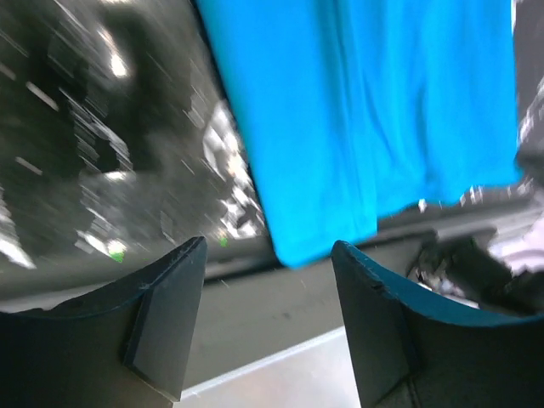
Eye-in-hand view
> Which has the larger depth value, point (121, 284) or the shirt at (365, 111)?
the shirt at (365, 111)
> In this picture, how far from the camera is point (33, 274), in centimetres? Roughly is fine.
16 centimetres
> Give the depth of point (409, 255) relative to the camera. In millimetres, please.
384 millimetres
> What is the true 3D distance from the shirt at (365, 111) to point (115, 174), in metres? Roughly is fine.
0.15 metres
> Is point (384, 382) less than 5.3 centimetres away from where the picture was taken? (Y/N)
N
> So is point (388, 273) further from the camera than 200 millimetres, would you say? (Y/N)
N
